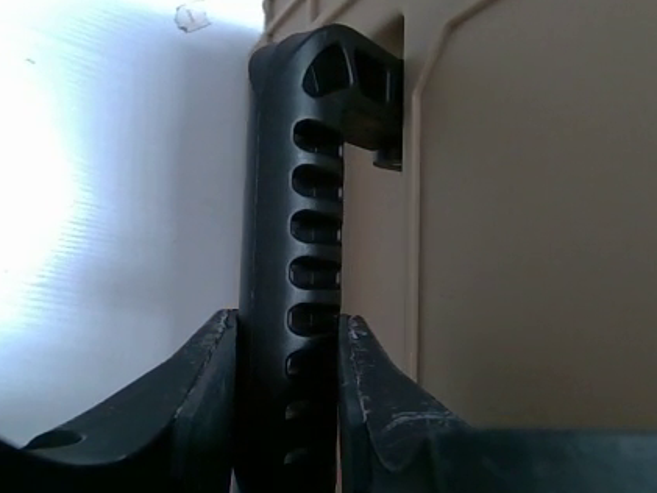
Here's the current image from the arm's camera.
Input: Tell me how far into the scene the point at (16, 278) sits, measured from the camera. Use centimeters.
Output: 38.4 cm
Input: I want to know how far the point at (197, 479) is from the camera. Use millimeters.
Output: 83 mm
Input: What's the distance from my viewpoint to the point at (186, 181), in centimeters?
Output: 44.6 cm
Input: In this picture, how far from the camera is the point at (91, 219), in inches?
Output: 16.1 in
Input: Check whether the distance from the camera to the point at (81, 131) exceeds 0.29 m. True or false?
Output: true
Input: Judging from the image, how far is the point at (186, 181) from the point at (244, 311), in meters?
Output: 0.332 m
